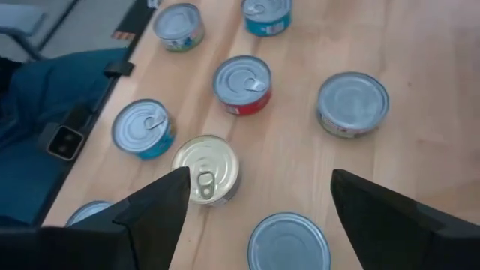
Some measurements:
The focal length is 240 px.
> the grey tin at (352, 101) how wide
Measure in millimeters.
Approx. 84 mm.
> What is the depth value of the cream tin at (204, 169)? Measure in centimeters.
Approx. 29.0 cm.
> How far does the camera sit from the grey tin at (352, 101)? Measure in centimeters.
Approx. 30.5 cm.
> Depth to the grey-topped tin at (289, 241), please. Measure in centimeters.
Approx. 25.3 cm.
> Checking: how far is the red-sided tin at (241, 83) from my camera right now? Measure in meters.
Approx. 0.342 m.
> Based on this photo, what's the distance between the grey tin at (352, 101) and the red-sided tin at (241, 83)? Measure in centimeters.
Approx. 14.8 cm.
